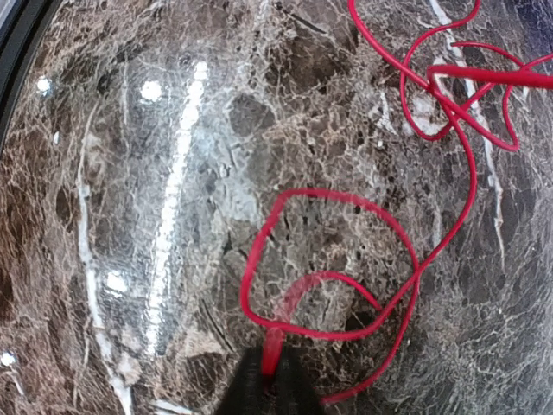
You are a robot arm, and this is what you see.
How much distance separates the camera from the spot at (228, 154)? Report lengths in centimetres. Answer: 10.3
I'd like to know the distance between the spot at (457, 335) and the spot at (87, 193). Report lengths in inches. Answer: 6.2
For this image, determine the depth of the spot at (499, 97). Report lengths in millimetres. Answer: 101
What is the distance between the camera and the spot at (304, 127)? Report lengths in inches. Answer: 4.0
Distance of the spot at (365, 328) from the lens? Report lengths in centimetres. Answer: 9.6
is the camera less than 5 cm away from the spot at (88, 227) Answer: no
